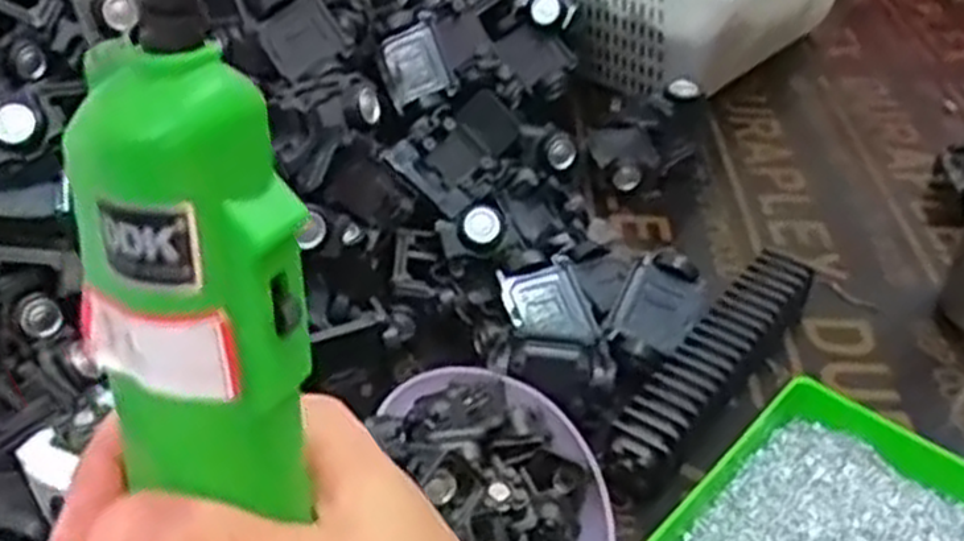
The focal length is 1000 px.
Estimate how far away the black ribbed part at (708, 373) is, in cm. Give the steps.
Edges: (794, 259), (611, 485)
Actual size ≈ 14.4 cm
Apparent size = √((794 − 611)² + (485 − 259)²) = 291 px
Depth = focal length × actual size / apparent size = 1000 × 14.4 / 291 = 49.5 cm
